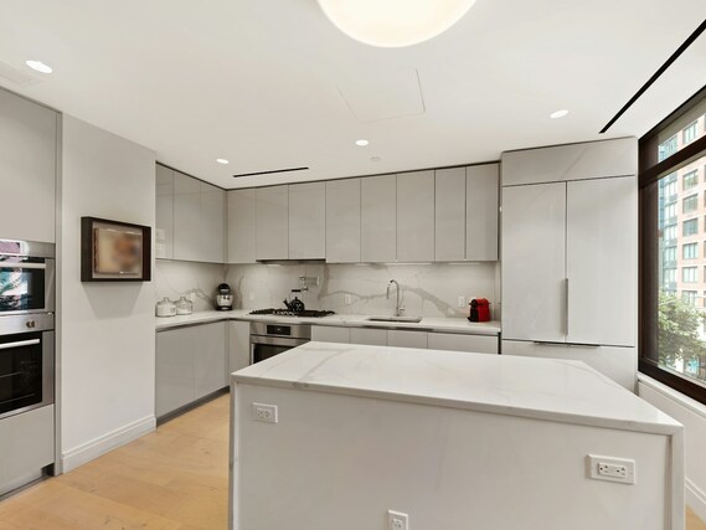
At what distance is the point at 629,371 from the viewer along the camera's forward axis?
2.67 m

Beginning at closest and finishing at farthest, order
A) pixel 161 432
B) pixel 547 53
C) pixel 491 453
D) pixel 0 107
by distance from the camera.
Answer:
1. pixel 491 453
2. pixel 547 53
3. pixel 0 107
4. pixel 161 432

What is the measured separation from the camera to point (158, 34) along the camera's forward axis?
5.19 feet

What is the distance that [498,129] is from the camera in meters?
2.61

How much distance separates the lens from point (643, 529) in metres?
1.12

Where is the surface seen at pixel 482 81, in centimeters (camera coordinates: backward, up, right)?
(-194, 104, 73)

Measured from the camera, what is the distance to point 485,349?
3.04 metres

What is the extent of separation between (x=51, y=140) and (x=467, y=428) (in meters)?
3.00

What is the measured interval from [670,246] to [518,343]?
1.30 metres

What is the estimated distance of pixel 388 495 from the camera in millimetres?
1363

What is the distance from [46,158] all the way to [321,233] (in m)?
2.38

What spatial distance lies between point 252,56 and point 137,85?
79 centimetres

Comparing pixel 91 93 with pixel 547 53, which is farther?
pixel 91 93

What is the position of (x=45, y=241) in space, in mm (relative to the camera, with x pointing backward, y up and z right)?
(-2272, 154, -2004)

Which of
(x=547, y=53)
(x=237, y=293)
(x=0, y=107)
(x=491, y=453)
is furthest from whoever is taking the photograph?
(x=237, y=293)

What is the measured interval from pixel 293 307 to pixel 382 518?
2963 millimetres

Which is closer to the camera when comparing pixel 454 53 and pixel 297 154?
pixel 454 53

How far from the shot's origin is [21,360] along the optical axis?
2167mm

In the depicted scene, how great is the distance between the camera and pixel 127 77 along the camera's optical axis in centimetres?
194

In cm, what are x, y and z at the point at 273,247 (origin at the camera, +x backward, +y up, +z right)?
(-418, 21, -96)

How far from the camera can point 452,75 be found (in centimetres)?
189

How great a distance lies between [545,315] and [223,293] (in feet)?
11.9
